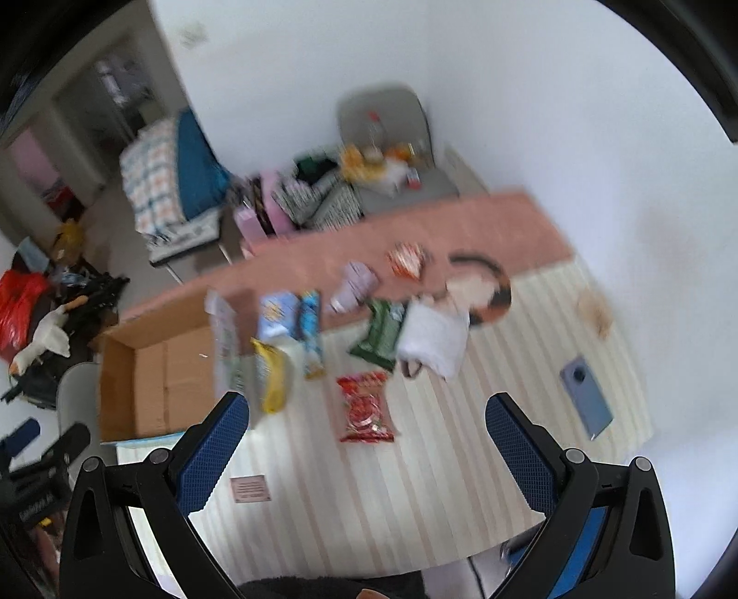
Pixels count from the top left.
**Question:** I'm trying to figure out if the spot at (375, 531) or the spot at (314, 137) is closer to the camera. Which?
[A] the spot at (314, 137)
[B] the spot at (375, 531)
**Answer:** B

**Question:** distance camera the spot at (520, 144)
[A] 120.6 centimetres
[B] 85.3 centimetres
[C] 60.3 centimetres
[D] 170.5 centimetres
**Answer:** C

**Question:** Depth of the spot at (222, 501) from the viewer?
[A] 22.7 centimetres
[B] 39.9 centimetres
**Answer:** B

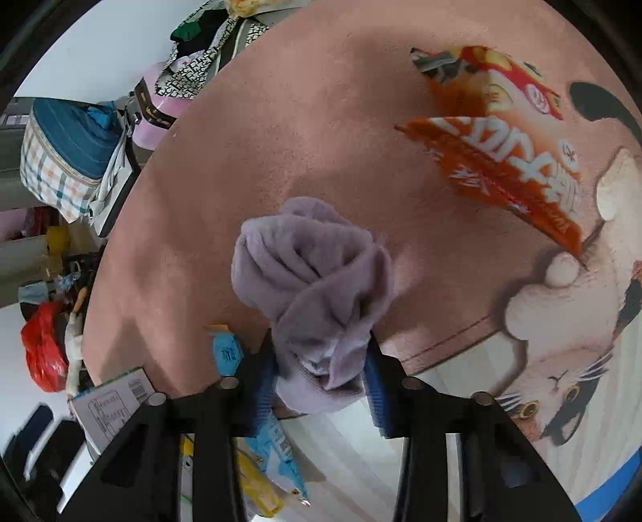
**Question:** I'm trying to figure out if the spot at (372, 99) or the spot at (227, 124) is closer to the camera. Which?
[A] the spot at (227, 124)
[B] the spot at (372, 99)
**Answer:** B

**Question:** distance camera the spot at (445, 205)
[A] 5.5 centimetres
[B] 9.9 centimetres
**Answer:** B

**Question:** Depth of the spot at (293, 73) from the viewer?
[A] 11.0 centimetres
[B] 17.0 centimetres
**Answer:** A

